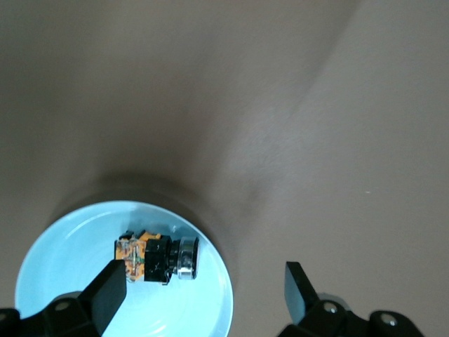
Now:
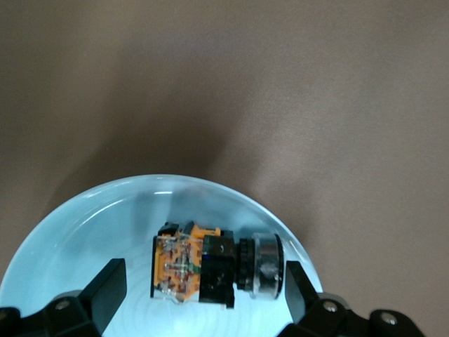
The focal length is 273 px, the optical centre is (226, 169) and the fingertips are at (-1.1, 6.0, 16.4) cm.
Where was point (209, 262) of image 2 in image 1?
[149, 256]
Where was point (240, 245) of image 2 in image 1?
[171, 244]
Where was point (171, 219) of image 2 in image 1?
[130, 228]
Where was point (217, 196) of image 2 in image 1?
[162, 213]
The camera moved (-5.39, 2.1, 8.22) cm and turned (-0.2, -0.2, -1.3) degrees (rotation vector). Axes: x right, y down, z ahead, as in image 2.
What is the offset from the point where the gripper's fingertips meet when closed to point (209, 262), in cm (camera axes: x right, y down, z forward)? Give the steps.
In image 1: (149, 256)
Lens distortion: small
Without the rotation = (149, 256) rotated by (0.2, 0.2, 1.3) degrees = (148, 253)
Parallax in x = 148 - 209 = -61 px
Pixels from centre = 148 - 226 = -78 px
Depth = (focal length * move right - pixels from centre * move ahead) / parallax = (273 * (-5.39) - (-78) * 8.22) / (-61) = (-1471.47 - (-641.16)) / (-61) = -830.31 / (-61) = 13.6 cm
Right of the camera = (x - centre x) * depth / focal length = (209 - 226) * 13.6 / 273 = -0.8 cm
Down from the camera = (y - centre y) * depth / focal length = (262 - 169) * 13.6 / 273 = 4.6 cm
From the fingertips = (right, down, depth) - fingertips = (-0.8, 4.6, 13.6) - (-1.1, 6.0, 16.4) = (0.3, -1.4, -2.8) cm
Between the fingers? maybe
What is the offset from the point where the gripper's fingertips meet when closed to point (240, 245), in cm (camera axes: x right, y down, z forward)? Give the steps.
In image 1: (171, 244)
Lens distortion: small
Without the rotation = (171, 244) rotated by (0.2, 0.2, 1.3) degrees = (170, 242)
Parallax in x = 170 - 240 = -70 px
Pixels from centre = 170 - 226 = -56 px
Depth = (focal length * move right - pixels from centre * move ahead) / parallax = (273 * (-5.39) - (-56) * 8.22) / (-70) = (-1471.47 - (-460.32)) / (-70) = -1011.15 / (-70) = 14.4 cm
Right of the camera = (x - centre x) * depth / focal length = (240 - 226) * 14.4 / 273 = 0.7 cm
Down from the camera = (y - centre y) * depth / focal length = (245 - 169) * 14.4 / 273 = 4.0 cm
From the fingertips = (right, down, depth) - fingertips = (0.7, 4.0, 14.4) - (-1.1, 6.0, 16.4) = (1.8, -2.0, -2.0) cm
Between the fingers? no
